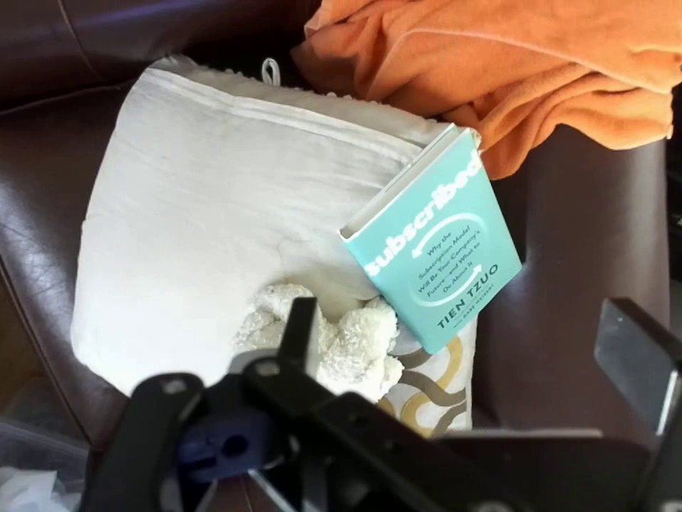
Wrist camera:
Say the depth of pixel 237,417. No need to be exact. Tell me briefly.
Measured from the camera, pixel 237,417 is 11 cm away.
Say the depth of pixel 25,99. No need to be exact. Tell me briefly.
Measured from the camera, pixel 25,99 is 71 cm away.
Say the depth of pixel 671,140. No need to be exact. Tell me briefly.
Measured from the camera, pixel 671,140 is 98 cm away.
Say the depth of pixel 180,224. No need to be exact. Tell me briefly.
Measured from the camera, pixel 180,224 is 61 cm away.
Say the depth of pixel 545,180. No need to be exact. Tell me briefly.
Measured from the camera, pixel 545,180 is 60 cm away.
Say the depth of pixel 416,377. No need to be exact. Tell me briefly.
Measured from the camera, pixel 416,377 is 67 cm away.
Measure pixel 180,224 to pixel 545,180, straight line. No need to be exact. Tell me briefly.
Pixel 545,180 lies at a distance from pixel 180,224 of about 43 cm.
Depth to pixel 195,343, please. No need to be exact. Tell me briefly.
Pixel 195,343 appears at a camera distance of 59 cm.
